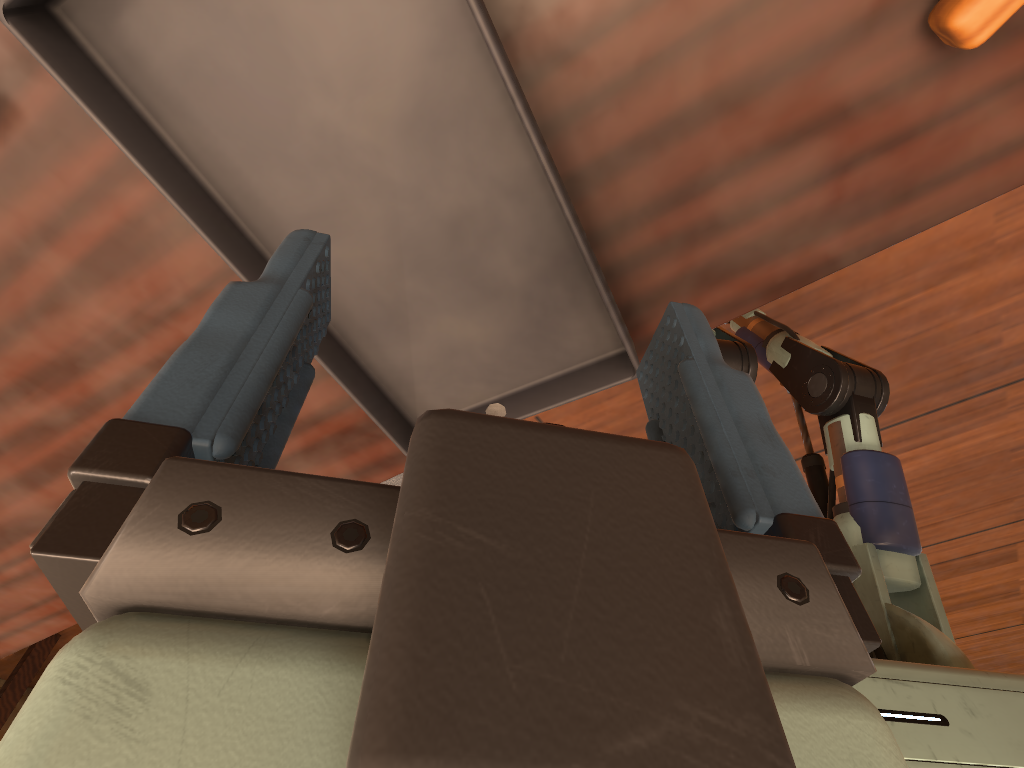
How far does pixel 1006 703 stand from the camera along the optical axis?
1.354 ft

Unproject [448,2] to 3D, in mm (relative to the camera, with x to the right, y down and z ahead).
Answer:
(-22, -133, 187)

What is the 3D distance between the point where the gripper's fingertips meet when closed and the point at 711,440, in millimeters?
71

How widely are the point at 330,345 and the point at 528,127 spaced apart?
14.5 cm

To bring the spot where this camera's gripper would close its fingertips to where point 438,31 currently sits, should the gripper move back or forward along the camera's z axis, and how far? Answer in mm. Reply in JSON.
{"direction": "forward", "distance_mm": 36}

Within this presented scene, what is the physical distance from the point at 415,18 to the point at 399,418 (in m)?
0.193

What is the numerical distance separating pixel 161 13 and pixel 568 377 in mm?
224

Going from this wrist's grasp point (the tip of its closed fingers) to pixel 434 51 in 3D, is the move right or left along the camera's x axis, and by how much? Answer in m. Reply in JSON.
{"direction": "left", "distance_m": 0.024}

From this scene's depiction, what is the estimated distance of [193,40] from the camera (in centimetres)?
19.4

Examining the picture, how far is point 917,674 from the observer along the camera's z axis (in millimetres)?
419

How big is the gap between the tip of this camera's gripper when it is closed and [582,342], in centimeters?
13.0

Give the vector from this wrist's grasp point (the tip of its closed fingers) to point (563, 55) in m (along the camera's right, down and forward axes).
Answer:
(0.023, -0.101, 0.043)

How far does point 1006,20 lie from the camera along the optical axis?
17.9 cm

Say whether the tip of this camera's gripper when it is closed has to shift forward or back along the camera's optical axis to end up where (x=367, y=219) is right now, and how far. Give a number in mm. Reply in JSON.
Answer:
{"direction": "forward", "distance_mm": 81}

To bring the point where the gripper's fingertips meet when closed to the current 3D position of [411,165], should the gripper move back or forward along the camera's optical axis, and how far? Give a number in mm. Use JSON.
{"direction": "forward", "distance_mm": 66}

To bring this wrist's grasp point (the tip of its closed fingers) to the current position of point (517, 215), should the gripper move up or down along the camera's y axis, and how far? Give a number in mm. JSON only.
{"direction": "up", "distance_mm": 53}

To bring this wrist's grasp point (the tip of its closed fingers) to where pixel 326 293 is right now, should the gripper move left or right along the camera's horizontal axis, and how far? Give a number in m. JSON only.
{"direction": "left", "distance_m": 0.046}

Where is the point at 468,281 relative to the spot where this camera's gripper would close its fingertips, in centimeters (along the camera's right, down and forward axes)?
(-1.7, -2.8, 10.1)

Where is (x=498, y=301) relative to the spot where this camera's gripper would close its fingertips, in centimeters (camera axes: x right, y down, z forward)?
(-0.3, -1.9, 10.8)

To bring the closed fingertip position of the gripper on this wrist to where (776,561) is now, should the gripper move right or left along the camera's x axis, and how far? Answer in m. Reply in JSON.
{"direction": "right", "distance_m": 0.043}
